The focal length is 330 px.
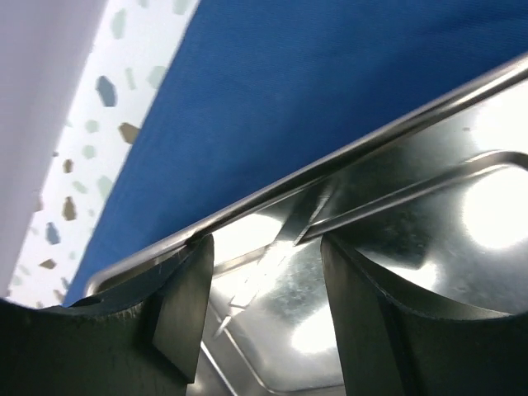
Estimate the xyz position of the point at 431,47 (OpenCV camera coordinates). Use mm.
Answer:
(57, -55, 113)

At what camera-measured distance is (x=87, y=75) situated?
0.566 feet

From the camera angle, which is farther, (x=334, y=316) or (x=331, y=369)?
(x=331, y=369)

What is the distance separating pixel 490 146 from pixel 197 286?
4.61 inches

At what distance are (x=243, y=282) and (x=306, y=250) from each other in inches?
1.57

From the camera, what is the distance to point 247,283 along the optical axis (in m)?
0.169

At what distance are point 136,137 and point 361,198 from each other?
0.393 ft

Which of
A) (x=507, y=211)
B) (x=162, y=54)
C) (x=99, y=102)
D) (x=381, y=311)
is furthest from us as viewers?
(x=99, y=102)

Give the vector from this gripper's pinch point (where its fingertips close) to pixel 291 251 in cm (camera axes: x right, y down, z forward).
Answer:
(1.1, 0.5, 0.6)

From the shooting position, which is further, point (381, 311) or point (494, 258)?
point (494, 258)

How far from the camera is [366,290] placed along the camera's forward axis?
84 millimetres

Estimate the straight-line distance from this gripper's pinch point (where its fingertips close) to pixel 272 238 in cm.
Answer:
0.5

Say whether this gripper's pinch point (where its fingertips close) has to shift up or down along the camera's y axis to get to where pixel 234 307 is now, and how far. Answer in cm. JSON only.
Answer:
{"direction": "down", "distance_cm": 3.9}

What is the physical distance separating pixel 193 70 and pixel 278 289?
0.113 m

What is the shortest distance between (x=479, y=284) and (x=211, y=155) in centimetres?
13.1

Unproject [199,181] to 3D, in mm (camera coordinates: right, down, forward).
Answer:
(-36, -11, 165)

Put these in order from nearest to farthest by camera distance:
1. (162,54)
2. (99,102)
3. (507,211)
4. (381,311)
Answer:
(381,311) < (507,211) < (162,54) < (99,102)

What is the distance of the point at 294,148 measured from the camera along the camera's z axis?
14.2cm

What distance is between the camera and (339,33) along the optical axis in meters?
0.121

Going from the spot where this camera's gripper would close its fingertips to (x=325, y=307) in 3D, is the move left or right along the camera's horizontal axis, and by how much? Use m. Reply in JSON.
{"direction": "right", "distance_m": 0.029}

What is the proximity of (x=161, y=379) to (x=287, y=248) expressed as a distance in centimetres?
8.6

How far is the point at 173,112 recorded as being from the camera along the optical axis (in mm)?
158

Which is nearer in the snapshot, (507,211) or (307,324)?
(507,211)

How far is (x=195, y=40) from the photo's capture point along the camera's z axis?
0.467ft

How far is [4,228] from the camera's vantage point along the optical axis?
0.790 ft

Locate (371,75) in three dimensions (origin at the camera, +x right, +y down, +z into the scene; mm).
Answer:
(38, -48, 122)

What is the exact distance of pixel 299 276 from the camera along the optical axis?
0.523ft
